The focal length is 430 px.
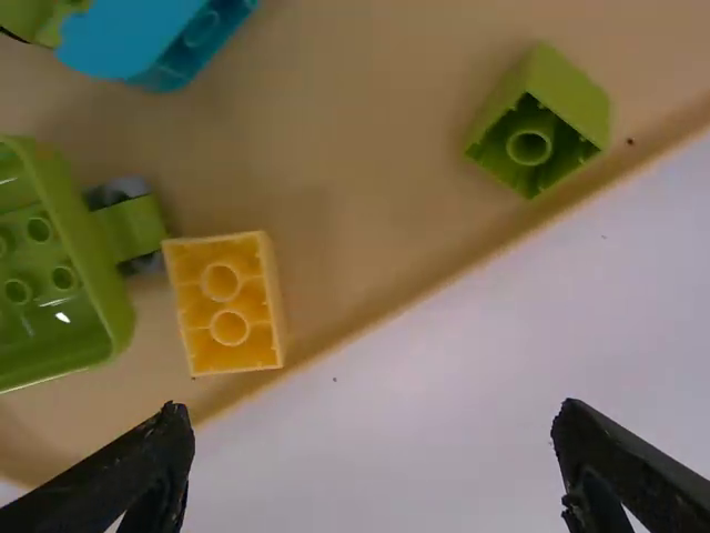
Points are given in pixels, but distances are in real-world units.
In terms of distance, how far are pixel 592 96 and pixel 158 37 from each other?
130mm

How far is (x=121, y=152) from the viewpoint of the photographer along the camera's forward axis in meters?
0.15

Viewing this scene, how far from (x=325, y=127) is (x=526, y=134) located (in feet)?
0.23

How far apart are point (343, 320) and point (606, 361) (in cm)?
11.3

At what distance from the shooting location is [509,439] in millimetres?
192

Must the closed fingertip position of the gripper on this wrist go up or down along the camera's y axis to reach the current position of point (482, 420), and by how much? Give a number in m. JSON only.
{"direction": "down", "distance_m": 0.031}

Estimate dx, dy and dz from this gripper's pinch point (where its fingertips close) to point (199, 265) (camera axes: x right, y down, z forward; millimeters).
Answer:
(-56, -36, 50)

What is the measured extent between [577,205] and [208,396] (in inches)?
6.49

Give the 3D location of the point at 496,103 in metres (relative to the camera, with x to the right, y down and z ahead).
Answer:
(0.043, -0.054, 0.140)

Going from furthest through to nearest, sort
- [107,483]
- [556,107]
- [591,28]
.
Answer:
[591,28] → [556,107] → [107,483]

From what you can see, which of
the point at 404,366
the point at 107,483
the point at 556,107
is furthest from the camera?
the point at 404,366

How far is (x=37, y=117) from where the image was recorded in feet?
0.49

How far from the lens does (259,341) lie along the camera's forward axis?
15.2 cm

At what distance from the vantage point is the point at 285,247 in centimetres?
16.5

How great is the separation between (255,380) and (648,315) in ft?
0.54

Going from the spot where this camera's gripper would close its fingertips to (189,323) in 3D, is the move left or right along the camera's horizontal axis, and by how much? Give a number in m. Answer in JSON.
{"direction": "left", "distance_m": 0.061}

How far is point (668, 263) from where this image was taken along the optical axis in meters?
0.17

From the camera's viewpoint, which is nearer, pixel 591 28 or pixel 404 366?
pixel 591 28

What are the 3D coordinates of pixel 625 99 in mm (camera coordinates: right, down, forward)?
(93, -61, 153)

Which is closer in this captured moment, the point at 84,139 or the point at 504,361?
the point at 84,139

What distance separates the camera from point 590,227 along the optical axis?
0.17 m

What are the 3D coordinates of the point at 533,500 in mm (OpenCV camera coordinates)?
(79, 107, 201)

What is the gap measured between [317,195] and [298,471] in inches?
4.82

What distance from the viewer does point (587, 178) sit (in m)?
0.16

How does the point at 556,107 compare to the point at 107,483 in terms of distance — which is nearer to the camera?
the point at 107,483

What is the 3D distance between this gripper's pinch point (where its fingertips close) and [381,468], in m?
0.11

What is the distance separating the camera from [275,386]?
7.07 inches
